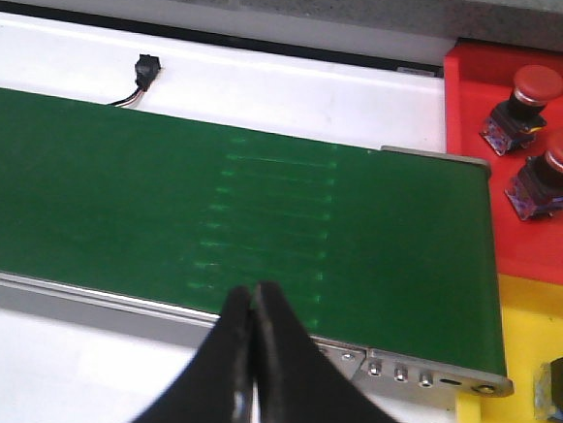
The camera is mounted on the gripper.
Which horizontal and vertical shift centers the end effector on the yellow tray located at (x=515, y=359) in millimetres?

right 181; down 154

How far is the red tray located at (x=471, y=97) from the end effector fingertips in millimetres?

441

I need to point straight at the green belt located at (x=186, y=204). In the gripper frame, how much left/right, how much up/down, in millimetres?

left 46; down 51

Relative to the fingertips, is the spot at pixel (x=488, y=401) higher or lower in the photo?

lower

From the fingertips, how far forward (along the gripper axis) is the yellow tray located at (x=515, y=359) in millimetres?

169

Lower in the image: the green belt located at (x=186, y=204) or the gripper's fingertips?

the gripper's fingertips

